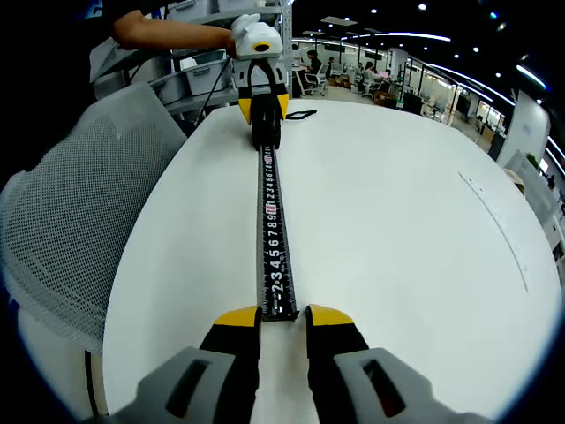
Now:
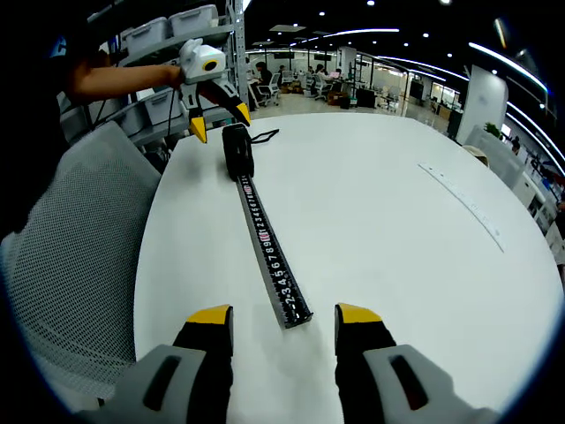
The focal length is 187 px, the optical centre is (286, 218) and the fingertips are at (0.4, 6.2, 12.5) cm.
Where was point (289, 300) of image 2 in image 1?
[276, 288]
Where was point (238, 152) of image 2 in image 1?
[264, 119]
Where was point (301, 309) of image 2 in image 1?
[286, 302]
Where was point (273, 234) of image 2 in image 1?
[281, 208]
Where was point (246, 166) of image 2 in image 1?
[272, 136]
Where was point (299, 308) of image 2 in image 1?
[285, 301]
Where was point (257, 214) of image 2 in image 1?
[270, 184]
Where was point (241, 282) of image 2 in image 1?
[232, 254]
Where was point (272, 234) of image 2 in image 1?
[280, 208]
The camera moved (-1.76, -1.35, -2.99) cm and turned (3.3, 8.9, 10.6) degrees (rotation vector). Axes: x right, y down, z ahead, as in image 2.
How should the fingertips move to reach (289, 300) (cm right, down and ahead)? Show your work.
In image 1: (276, 288)
Lens distortion: small
Corrected for the turn = (276, 288) rotated by (-3.3, -8.9, -10.6) degrees = (261, 305)
Parallax in x = 261 − 289 = -28 px
Pixels from centre = 261 − 286 = -25 px
Depth = (focal length × move right − pixels from centre × move ahead) / parallax = (187 × (-1.76) − (-25) × (-2.99)) / (-28) = (-329.12 − 74.75) / (-28) = -403.87 / (-28) = 14.4 cm
Right of the camera ≈ 0.3 cm
Down from the camera ≈ 6.8 cm
From the fingertips = (right, down, depth) − fingertips = (0.3, 6.8, 14.4) − (0.4, 6.2, 12.5) = (-0.1, 0.6, 1.9) cm
Between the fingers? no
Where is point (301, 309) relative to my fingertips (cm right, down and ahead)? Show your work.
In image 1: (286, 302)
Lens distortion: small
Corrected for the turn = (286, 302) rotated by (-3.3, -8.9, -10.6) degrees = (274, 317)
Parallax in x = 274 − 301 = -27 px
Pixels from centre = 274 − 286 = -12 px
Depth = (focal length × move right − pixels from centre × move ahead) / parallax = (187 × (-1.76) − (-12) × (-2.99)) / (-27) = (-329.12 − 35.88) / (-27) = -365 / (-27) = 13.5 cm
Right of the camera ≈ 1.2 cm
Down from the camera ≈ 7.1 cm
From the fingertips = (right, down, depth) − fingertips = (1.2, 7.1, 13.5) − (0.4, 6.2, 12.5) = (0.8, 0.9, 1.0) cm
Between the fingers? maybe
